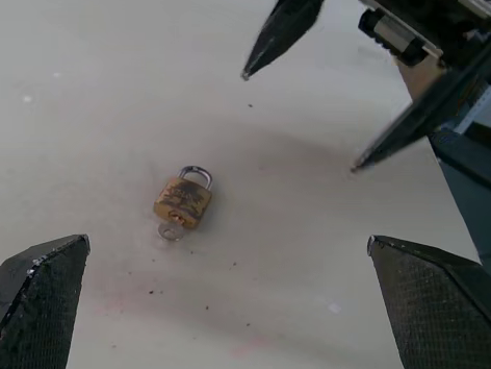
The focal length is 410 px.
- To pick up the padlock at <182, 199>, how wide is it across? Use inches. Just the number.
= 0.9
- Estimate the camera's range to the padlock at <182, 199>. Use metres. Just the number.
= 0.201
